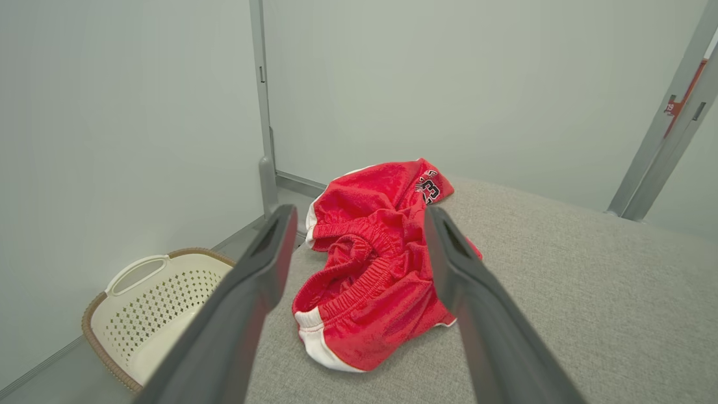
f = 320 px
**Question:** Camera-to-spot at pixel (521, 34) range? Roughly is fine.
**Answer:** 26 in

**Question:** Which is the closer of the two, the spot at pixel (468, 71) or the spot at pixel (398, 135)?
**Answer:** the spot at pixel (468, 71)

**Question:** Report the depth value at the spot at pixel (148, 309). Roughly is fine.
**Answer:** 24 in

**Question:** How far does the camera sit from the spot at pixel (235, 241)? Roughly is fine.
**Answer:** 32 in

